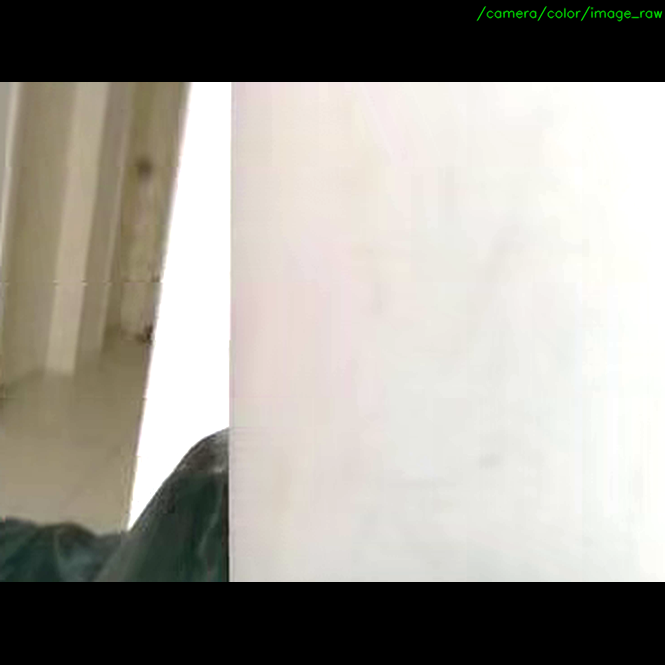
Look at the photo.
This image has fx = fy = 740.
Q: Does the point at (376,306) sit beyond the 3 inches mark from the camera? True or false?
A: False
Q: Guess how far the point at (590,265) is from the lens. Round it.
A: Estimated at 2 inches.
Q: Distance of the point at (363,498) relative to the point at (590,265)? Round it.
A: It's about 1 inch.
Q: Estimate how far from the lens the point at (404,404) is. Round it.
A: Maybe 2 inches.
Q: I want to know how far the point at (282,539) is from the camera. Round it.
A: 2 inches or so.
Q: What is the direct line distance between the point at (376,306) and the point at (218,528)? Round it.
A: Estimated: 1 inch.
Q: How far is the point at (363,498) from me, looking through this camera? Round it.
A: Somewhere near 2 inches.
